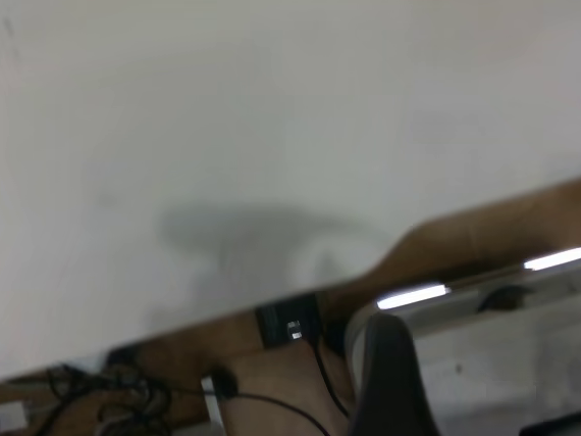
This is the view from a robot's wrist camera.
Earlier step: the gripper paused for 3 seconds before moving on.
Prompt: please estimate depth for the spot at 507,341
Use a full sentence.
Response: Looking through the camera, the spot at 507,341 is about 84.1 centimetres away.

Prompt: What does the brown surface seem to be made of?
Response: It seems to be made of wood.

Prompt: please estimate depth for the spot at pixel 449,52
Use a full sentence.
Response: Looking through the camera, the spot at pixel 449,52 is about 43.6 centimetres away.

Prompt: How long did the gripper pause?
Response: 3 seconds

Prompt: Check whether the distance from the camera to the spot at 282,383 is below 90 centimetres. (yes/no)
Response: no

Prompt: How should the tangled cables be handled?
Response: Gently, without snagging or pulling.

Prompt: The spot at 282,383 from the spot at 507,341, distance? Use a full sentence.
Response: The vector from the spot at 282,383 to the spot at 507,341 has a length of 60.0 centimetres.

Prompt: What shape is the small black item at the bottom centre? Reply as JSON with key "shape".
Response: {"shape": "boxy"}

